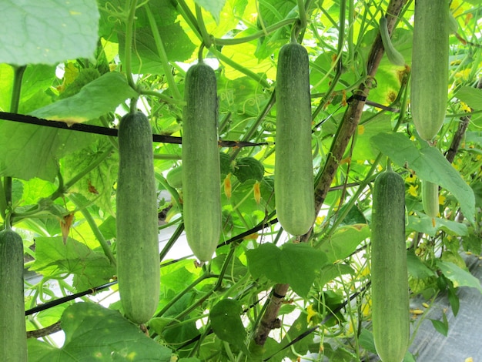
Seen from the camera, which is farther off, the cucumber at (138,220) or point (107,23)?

point (107,23)

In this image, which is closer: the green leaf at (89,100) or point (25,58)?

point (25,58)

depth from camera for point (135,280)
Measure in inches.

33.1 inches

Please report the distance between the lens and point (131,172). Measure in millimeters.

861 millimeters

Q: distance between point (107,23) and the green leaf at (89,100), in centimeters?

35.1 centimeters

